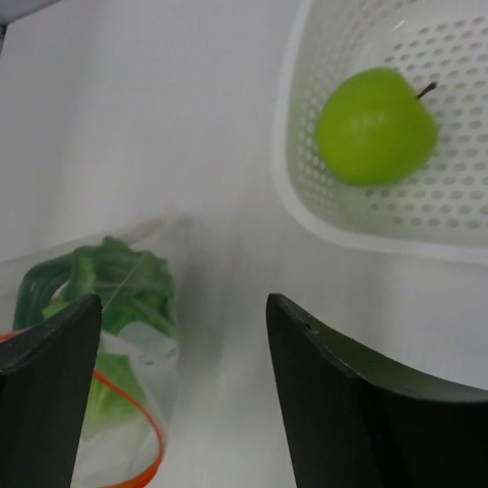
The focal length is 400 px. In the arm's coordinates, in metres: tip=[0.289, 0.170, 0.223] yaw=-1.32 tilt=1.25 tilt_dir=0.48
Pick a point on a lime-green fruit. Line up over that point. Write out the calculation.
Lime-green fruit: at (377, 131)
Where the gripper would land: (332, 338)
Error right in the image ≈ 0.061 m
Error up in the image ≈ 0.123 m
Image right, in the arm's axes = (cos(yaw), sin(yaw)) = (cos(-1.32), sin(-1.32)) = (0.248, -0.969)
Image up, in the arm's axes = (-sin(yaw), cos(yaw)) = (0.969, 0.248)
Move = error right * image right + error up * image up = 0.061 * (0.248, -0.969) + 0.123 * (0.969, 0.248) = (0.134, -0.029) m
New position = tip + move = (0.289, 0.170) + (0.134, -0.029) = (0.423, 0.141) m
Length of the move = sqrt(0.134^2 + (-0.029)^2) = 0.137 m
Lined up already (within 0.02 m)? 0.137 >= 0.02, so no
